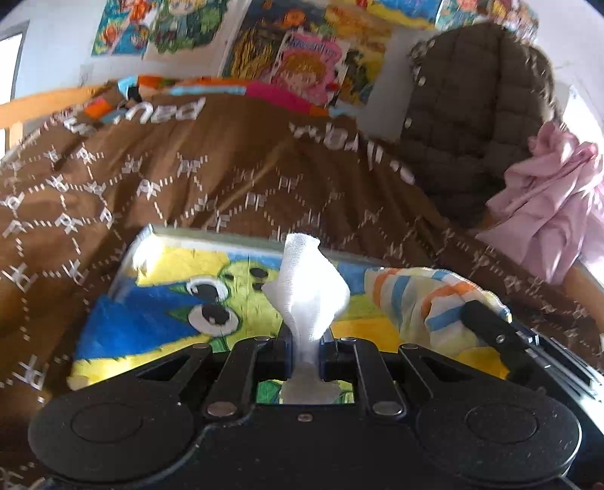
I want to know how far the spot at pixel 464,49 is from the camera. I'd say 513 mm.
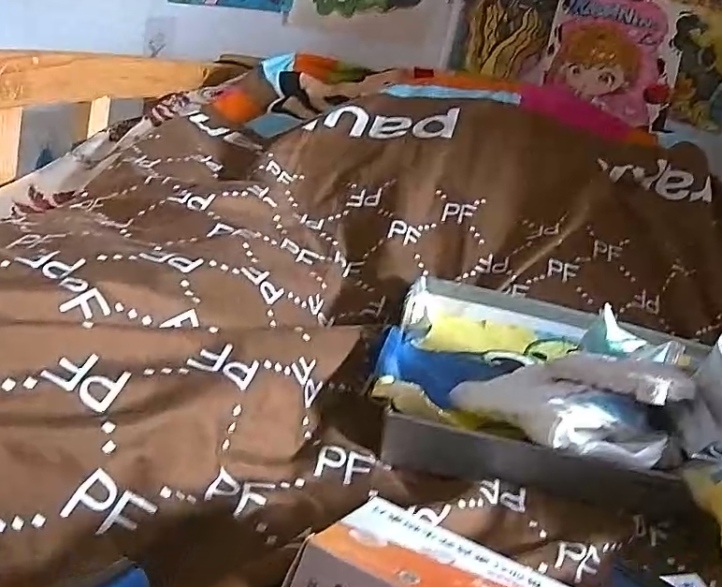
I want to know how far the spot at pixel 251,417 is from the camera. I'd say 345 mm.
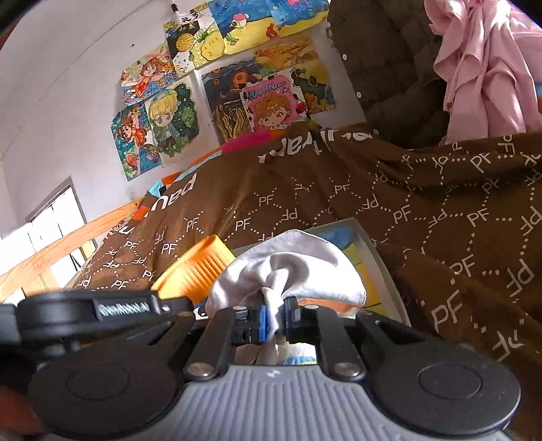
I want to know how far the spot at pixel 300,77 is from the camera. I'd say 887 mm.
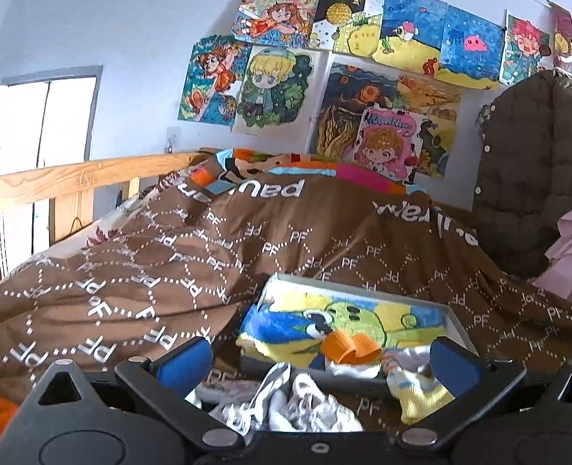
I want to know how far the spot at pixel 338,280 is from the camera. I'd say 665 mm.
